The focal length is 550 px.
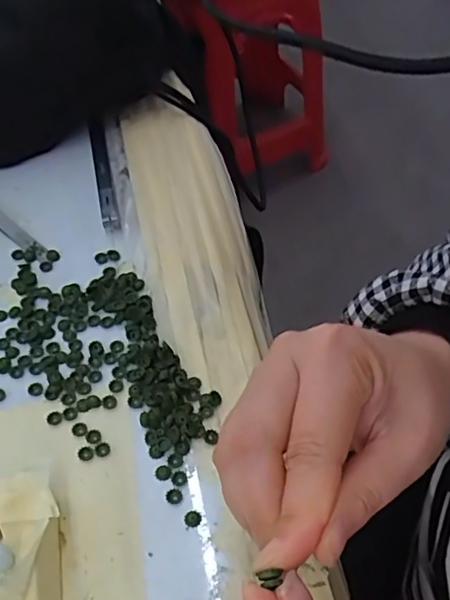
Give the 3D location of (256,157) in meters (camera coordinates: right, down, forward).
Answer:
(0.083, -0.335, 1.603)

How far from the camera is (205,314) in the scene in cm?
33.8

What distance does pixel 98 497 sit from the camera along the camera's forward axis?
0.262m

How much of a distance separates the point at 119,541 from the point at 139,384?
8.9 cm

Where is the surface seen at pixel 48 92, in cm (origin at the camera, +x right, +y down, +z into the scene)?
(-12.7, -13.6, 45.4)

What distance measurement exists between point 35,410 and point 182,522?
0.108 metres

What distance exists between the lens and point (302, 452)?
17.3 centimetres

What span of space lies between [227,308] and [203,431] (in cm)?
8.6

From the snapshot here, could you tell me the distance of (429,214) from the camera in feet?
5.638

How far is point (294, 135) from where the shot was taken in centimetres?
164.0

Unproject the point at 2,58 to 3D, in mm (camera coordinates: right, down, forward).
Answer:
(-146, -145, 419)

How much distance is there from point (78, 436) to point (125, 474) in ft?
0.116

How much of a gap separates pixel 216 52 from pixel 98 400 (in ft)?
4.380

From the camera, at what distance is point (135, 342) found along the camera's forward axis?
0.324m

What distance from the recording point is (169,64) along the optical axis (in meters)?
0.519

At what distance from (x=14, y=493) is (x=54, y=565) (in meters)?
0.042

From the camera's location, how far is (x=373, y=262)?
171.1 centimetres

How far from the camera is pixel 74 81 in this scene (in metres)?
0.457
